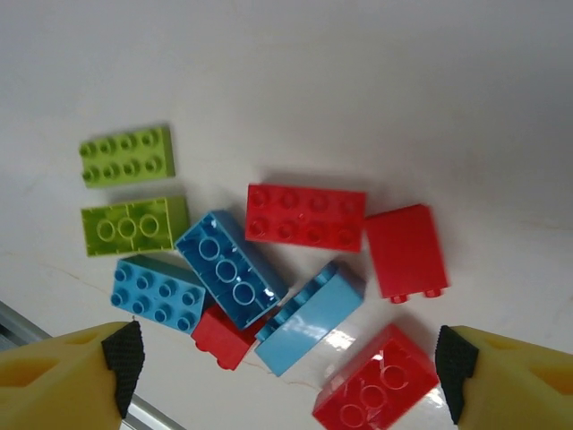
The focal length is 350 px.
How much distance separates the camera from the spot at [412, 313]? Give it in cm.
19.4 cm
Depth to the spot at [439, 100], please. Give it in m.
0.183 m
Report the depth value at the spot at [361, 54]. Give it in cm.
19.2 cm
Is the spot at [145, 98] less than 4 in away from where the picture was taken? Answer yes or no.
No
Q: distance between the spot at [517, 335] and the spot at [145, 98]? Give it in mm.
258 mm
